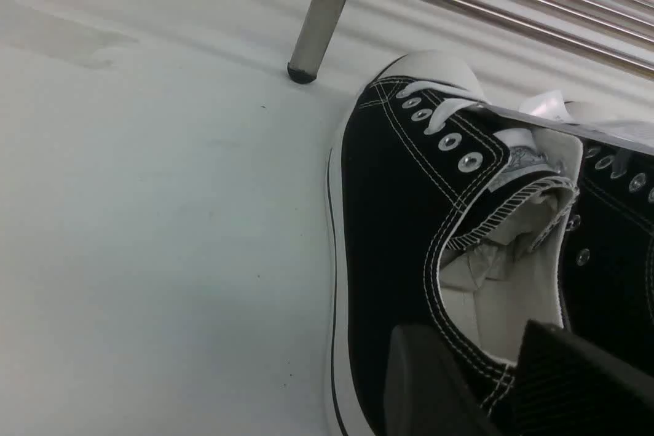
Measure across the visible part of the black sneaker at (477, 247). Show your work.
True size ≈ 9.8 cm
Endpoints: (334, 247), (559, 248)
Size in pixels = √((559 - 334)² + (248 - 247)²) = 225 px
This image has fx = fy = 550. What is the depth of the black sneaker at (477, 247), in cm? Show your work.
Distance = focal length · true size / size in pixels = 550 · 9.8 / 225 = 24.0 cm
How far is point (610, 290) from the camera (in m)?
0.24
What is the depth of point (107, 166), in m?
0.27
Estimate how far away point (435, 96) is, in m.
0.27
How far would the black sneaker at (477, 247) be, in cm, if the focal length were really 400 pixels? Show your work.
Distance = focal length · true size / size in pixels = 400 · 9.8 / 225 = 17.4 cm
